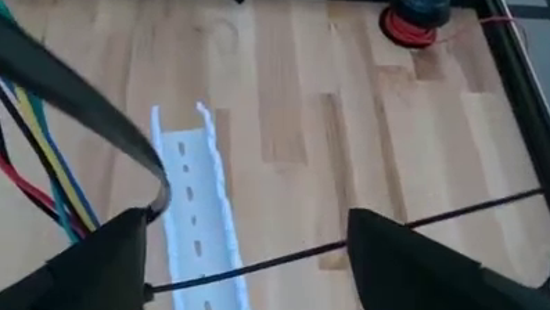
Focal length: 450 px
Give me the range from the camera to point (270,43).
0.477 meters
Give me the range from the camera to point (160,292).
0.338 meters
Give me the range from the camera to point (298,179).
0.408 meters
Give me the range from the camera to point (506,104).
0.490 meters
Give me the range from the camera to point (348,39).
0.498 meters
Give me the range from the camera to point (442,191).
0.427 meters
